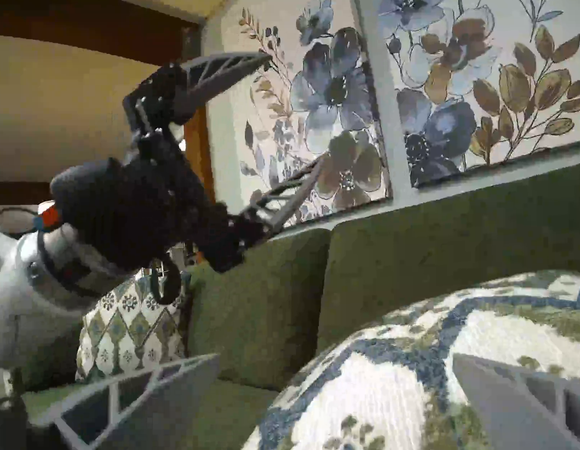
(1) What depth would a depth sensor at the camera report for the point at [41, 301]? [cm] No need to be exact. Use a full sentence.
Solution: The estimated depth of the point at [41, 301] from the camera is 25 cm.
(2) Distance from camera to the point at [347, 96]: does it exceed 60 cm?
Solution: Yes.
(3) Camera-to-point at [50, 108] range? [cm] No need to be exact. Use a full sentence.
Solution: The estimated depth of the point at [50, 108] from the camera is 279 cm.
(4) I need the actual distance from the point at [347, 96] to the point at [41, 301], not the on-screen one. [cm] No need to be exact. Use a full sentence.
Solution: The point at [41, 301] lies at a distance from the point at [347, 96] of about 122 cm.
(5) How far are the point at [229, 192] and the point at [259, 329] from each other? [cm] No need to be exact. Use a full sentence.
Solution: The actual distance between the point at [229, 192] and the point at [259, 329] is close to 109 cm.
(6) Roughly how much farther back than the point at [259, 329] is the point at [229, 192]? [cm] No need to be exact. Use a full sentence.
Solution: The point at [229, 192] sits deeper in the scene than the point at [259, 329], by 95 cm.
